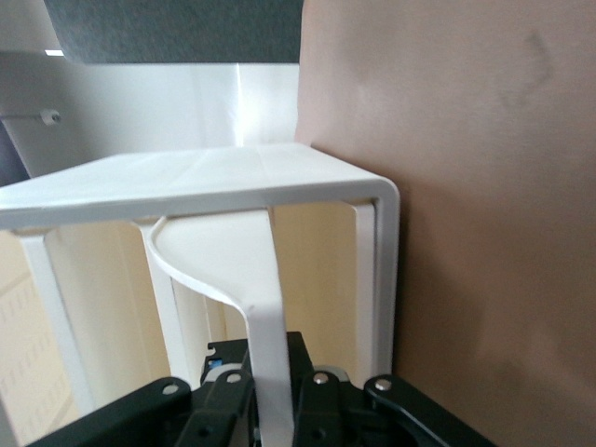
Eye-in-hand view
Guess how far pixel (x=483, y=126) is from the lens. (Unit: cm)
15.8 centimetres.

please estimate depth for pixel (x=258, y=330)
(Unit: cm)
11.9 centimetres.

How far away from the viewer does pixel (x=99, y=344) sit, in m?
0.261 metres.

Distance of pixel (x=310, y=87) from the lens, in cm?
52.0 centimetres.

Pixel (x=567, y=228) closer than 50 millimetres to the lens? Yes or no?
No.

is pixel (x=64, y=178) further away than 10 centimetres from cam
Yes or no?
Yes.

